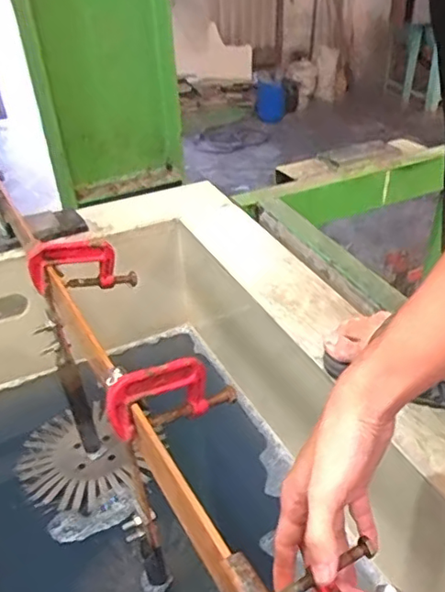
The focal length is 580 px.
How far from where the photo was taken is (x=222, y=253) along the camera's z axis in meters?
0.93

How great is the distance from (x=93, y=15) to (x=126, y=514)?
37.54 inches

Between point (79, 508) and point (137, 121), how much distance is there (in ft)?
2.82

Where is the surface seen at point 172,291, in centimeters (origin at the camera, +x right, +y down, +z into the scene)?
(-8.7, -0.4, 105.3)

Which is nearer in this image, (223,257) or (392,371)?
(392,371)

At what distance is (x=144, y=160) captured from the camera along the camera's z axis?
1.37 m

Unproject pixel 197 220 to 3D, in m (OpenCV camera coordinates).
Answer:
(-0.038, -0.122, 0.992)

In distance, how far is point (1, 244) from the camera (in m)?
0.91

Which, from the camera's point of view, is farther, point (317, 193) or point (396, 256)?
point (396, 256)

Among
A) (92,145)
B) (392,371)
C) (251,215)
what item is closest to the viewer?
(392,371)

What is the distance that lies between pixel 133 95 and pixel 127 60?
2.58 inches

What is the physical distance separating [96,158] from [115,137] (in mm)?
63

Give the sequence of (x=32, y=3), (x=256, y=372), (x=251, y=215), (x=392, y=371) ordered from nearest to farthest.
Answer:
(x=392, y=371) → (x=256, y=372) → (x=251, y=215) → (x=32, y=3)

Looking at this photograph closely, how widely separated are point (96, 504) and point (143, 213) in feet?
1.54

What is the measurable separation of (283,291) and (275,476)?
0.870ft

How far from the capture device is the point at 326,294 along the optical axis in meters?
0.78

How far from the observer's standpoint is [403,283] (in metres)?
2.68

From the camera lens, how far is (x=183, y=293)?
1.07 m

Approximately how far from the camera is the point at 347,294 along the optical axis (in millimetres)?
838

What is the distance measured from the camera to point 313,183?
1.08 meters

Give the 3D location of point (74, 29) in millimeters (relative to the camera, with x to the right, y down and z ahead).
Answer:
(-267, -488, 1188)

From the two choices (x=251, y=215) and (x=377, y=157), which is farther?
(x=377, y=157)

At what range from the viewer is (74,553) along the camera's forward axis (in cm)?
73.1
